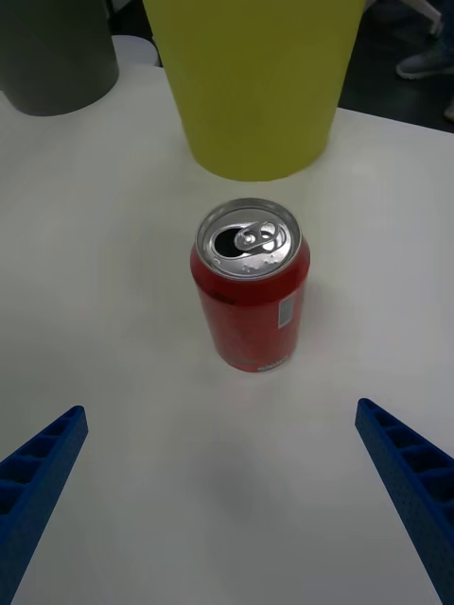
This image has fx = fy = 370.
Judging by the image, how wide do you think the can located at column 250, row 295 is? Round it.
6 cm
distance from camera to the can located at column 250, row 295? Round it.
Roughly 18 cm from the viewpoint.
